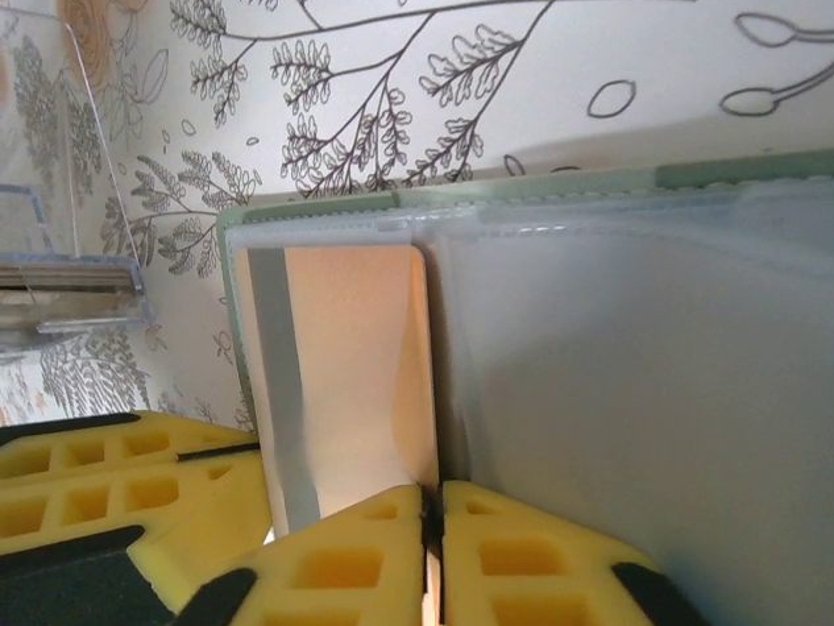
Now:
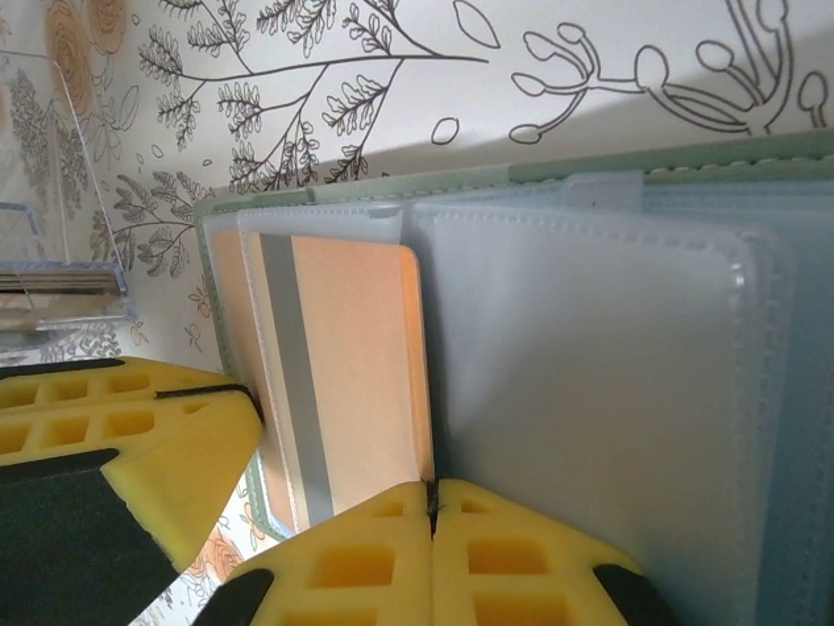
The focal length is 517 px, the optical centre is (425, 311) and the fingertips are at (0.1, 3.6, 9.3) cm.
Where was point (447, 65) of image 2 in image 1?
[626, 6]
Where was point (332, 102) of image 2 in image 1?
[436, 62]
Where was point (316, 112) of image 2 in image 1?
[411, 76]
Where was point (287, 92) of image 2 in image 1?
[371, 51]
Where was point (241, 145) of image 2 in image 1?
[300, 120]
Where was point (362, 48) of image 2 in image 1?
out of view
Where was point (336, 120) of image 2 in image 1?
[440, 86]
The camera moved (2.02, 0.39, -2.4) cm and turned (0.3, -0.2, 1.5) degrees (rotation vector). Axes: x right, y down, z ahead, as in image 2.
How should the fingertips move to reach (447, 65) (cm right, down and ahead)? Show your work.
Match in image 1: (626, 6)
Lens distortion: small
Corrected for the turn = (626, 6) rotated by (-0.3, 0.2, -1.5) degrees = (619, 4)
Parallax in x = 619 - 447 = 172 px
Pixels from centre = 619 - 425 = 194 px
Depth = (focal length * move right - pixels from centre * move ahead) / parallax = (517 * 2.02 - 194 * (-2.4)) / 172 = (1044.34 - (-465.6)) / 172 = 1509.94 / 172 = 8.8 cm
Right of the camera = (x - centre x) * depth / focal length = (447 - 425) * 8.8 / 517 = 0.4 cm
Down from the camera = (y - centre y) * depth / focal length = (65 - 311) * 8.8 / 517 = -4.2 cm
Offset = (right, down, depth) - fingertips = (0.4, -4.2, 8.8) - (0.1, 3.6, 9.3) = (0.3, -7.8, -0.5) cm
Would the fingertips close on that exact spot? no
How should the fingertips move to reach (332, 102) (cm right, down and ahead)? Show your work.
Match in image 1: (436, 62)
Lens distortion: small
Corrected for the turn = (436, 62) rotated by (-0.3, 0.2, -1.5) degrees = (431, 65)
Parallax in x = 431 - 332 = 99 px
Pixels from centre = 431 - 425 = 6 px
Depth = (focal length * move right - pixels from centre * move ahead) / parallax = (517 * 2.02 - 6 * (-2.4)) / 99 = (1044.34 - (-14.4)) / 99 = 1058.74 / 99 = 10.7 cm
Right of the camera = (x - centre x) * depth / focal length = (332 - 425) * 10.7 / 517 = -1.9 cm
Down from the camera = (y - centre y) * depth / focal length = (102 - 311) * 10.7 / 517 = -4.3 cm
Offset = (right, down, depth) - fingertips = (-1.9, -4.3, 10.7) - (0.1, 3.6, 9.3) = (-2.0, -7.9, 1.4) cm
Would the fingertips close on that exact spot? no
